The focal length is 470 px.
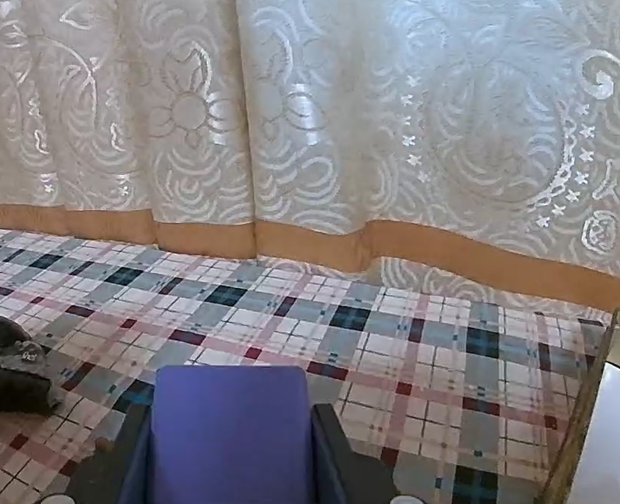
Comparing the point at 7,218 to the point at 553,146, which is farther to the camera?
the point at 7,218

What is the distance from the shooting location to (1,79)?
331mm

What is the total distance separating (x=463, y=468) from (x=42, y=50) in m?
0.411

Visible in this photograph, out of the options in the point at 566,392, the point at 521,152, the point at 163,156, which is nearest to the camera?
the point at 566,392

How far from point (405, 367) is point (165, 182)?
22.1 cm

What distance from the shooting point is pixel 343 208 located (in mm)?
318

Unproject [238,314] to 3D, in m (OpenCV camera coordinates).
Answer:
(-0.045, 0.039, 0.294)

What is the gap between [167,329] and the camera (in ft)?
0.896

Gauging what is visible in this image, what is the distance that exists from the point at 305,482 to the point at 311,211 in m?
0.239

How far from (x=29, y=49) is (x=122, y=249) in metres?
0.196

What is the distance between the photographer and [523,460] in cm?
19.5

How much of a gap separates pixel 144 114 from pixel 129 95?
2.1 cm

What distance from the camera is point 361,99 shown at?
11.78 inches

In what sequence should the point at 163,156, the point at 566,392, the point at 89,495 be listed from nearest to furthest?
1. the point at 89,495
2. the point at 566,392
3. the point at 163,156

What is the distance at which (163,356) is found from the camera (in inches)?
9.81

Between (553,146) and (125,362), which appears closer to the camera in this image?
(125,362)

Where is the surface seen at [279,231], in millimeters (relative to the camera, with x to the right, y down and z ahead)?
(-22, -15, 340)

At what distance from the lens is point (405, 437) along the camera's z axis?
0.207 metres

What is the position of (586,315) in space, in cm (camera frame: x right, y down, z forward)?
(20.5, 4.0, 30.0)

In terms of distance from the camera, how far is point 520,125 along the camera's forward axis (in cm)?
27.2

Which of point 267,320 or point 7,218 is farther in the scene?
point 7,218

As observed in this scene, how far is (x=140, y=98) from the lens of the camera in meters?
0.319

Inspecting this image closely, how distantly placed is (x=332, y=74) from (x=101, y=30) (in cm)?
18.1
